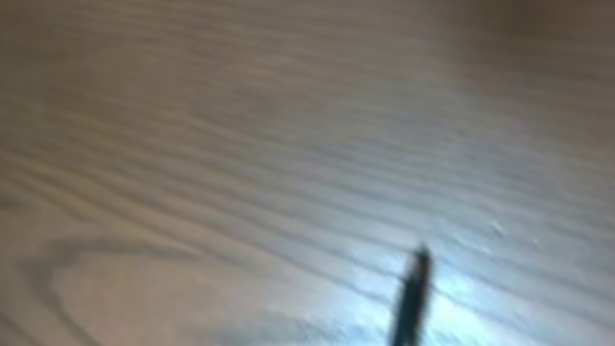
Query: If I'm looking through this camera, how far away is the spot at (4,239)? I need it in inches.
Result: Around 11.7 inches.
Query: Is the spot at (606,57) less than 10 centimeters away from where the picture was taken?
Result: no
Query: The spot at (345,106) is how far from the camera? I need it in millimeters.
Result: Estimated at 217 millimeters.
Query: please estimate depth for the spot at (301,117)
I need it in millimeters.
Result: Looks like 225 millimeters.
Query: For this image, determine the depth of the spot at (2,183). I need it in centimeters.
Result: 29.3 centimeters or so.
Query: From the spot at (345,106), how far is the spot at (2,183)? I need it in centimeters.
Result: Straight line: 18.0 centimeters.
